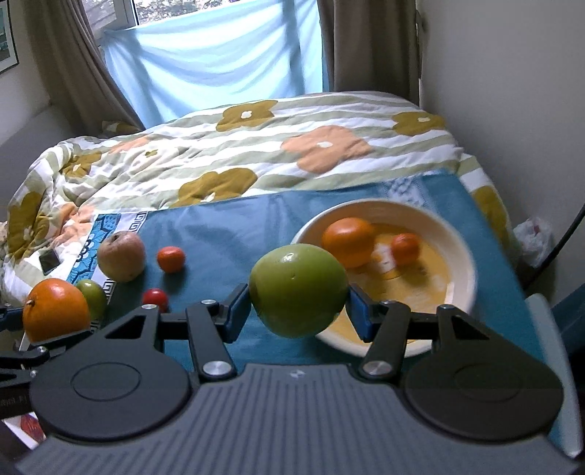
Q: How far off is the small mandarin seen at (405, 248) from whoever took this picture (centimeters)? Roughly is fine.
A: About 27 cm
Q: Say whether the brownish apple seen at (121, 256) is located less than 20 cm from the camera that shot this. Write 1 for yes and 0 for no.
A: 0
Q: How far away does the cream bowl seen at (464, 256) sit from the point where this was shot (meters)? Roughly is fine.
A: About 0.25 m
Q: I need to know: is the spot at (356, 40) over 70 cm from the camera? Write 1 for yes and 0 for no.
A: 1
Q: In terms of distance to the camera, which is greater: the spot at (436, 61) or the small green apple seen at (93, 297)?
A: The spot at (436, 61)
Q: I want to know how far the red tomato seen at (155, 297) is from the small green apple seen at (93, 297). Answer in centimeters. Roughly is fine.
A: About 9 cm
